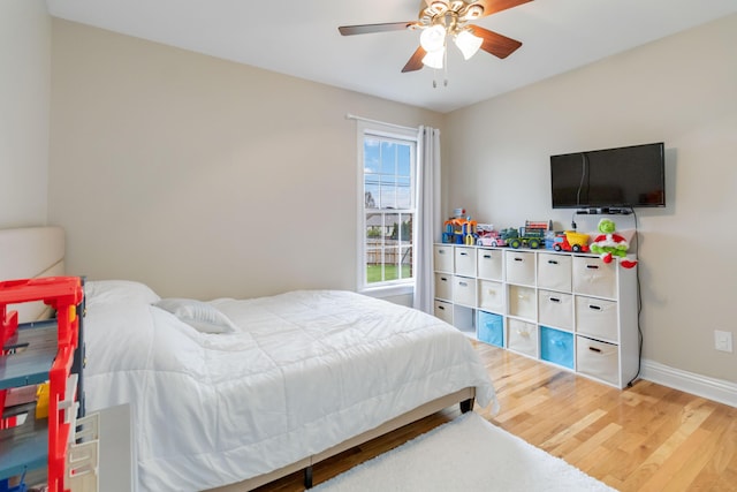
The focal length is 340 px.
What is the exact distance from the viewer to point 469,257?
12.1 feet

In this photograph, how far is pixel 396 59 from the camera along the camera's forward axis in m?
2.89

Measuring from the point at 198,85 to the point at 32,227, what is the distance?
5.30ft

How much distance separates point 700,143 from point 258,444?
343 centimetres

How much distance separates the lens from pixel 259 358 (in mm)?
1597

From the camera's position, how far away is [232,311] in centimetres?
244

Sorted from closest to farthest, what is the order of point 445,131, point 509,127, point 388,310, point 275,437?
point 275,437
point 388,310
point 509,127
point 445,131

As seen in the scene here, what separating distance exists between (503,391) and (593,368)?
0.82 meters

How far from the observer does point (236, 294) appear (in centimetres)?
295

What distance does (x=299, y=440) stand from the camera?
4.91ft

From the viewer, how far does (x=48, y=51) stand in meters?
2.21

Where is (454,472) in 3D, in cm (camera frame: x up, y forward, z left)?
(-113, 168, -43)

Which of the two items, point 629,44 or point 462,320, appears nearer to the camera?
point 629,44

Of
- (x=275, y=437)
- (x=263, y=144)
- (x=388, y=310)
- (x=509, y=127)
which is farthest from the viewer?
(x=509, y=127)

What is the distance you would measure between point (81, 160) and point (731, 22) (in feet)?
15.0

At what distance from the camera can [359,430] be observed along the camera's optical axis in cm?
166

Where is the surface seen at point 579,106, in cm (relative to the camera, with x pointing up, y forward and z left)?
(127, 310, -193)

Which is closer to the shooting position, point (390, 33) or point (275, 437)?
point (275, 437)

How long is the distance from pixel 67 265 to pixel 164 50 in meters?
1.75

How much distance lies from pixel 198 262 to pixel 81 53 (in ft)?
5.39

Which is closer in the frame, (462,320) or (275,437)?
(275,437)

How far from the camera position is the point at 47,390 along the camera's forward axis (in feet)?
2.14

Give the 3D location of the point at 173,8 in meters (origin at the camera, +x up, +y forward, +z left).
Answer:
(1.54, 2.20, 1.27)
